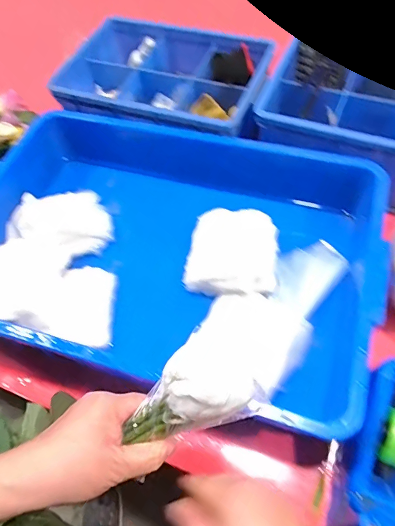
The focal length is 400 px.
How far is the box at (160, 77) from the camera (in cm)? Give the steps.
Opposite edges: (69, 58), (260, 91)
True span ≈ 36.6 cm
Span in the image = √((260 - 69)² + (91 - 58)²) = 194 px
Depth = focal length · true span / span in the image = 400 · 36.6 / 194 = 75.5 cm
